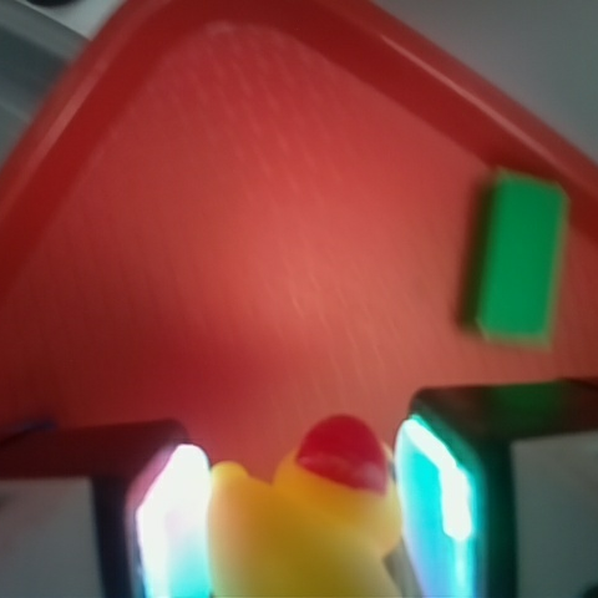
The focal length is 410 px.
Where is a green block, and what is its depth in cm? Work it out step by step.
Location: (517, 270)
Endpoints: (507, 340), (530, 177)
Apparent size = √((530 − 507)² + (340 − 177)²) = 165 px
Actual size ≈ 6.0 cm
Depth = focal length × actual size / apparent size = 410 × 6.0 / 165 = 14.9 cm
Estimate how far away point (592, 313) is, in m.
0.16
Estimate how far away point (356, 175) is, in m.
0.15
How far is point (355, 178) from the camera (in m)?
0.15
